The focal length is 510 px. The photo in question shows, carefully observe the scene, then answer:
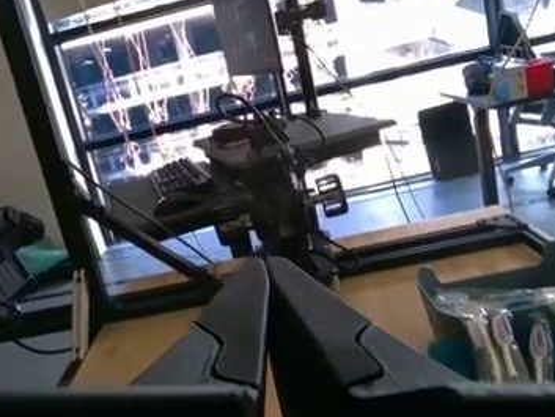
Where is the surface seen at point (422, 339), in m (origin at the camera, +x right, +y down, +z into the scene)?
(0.181, 0.165, 0.675)

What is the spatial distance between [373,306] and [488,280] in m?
0.166

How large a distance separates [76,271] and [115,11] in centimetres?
311.3

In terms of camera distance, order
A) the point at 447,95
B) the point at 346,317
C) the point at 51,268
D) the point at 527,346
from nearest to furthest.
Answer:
the point at 346,317, the point at 527,346, the point at 447,95, the point at 51,268

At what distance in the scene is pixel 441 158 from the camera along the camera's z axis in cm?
378.0

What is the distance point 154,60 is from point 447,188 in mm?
2312

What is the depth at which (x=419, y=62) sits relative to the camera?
3.726 meters

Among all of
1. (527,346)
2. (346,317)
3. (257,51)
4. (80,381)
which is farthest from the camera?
(257,51)

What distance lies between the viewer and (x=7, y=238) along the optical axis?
1033mm

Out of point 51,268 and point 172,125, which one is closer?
point 51,268

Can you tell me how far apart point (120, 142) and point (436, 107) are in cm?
228.6

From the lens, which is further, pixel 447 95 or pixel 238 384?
pixel 447 95

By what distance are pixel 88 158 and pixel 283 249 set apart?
3186mm

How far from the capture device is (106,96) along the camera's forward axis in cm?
360.9

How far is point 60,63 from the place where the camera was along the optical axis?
3.554m

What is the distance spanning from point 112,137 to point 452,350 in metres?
3.486

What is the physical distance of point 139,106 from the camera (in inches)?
142.35

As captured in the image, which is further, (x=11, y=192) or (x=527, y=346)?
(x=11, y=192)

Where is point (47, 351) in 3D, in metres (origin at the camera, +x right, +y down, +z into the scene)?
(-0.405, 0.253, 0.869)

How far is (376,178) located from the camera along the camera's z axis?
4010 millimetres

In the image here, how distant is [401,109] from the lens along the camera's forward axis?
3822 mm

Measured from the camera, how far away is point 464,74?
9.332 feet

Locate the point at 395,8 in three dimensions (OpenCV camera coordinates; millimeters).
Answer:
(821, -1410, 3642)
